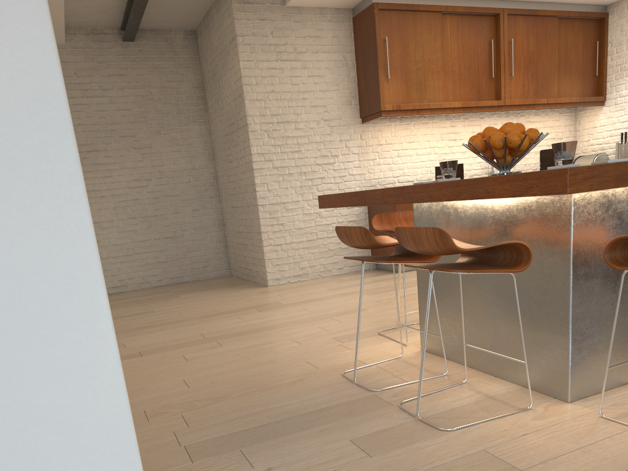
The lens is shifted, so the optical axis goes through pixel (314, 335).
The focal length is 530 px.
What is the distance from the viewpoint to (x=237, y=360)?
3266mm

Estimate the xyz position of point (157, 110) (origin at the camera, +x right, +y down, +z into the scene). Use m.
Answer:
(-1.92, -2.76, 6.55)

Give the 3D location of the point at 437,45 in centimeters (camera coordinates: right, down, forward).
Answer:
(133, -312, 574)

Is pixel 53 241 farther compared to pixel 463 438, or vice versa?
pixel 463 438

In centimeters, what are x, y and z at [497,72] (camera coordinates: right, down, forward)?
(211, -302, 615)

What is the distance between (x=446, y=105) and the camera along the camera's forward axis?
5.89 meters

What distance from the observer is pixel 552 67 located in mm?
6427

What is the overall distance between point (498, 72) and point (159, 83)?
4010 mm

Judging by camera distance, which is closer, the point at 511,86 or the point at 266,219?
the point at 266,219

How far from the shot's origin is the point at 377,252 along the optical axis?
6.23m

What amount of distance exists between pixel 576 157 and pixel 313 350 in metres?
6.02

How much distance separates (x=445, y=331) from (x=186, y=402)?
1383 millimetres

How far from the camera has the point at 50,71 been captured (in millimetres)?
1098

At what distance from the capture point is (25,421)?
1.20 meters

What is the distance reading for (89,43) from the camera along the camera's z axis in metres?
6.13

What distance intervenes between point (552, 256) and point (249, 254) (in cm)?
459

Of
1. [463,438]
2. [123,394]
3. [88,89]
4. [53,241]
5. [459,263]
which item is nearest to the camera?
[53,241]

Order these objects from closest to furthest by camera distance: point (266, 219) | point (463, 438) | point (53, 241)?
point (53, 241)
point (463, 438)
point (266, 219)

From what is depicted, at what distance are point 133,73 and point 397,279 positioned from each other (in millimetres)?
4023

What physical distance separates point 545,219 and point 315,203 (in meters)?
4.10

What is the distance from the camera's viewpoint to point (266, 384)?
2.77 meters

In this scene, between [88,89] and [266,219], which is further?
[88,89]

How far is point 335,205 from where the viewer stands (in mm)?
2822
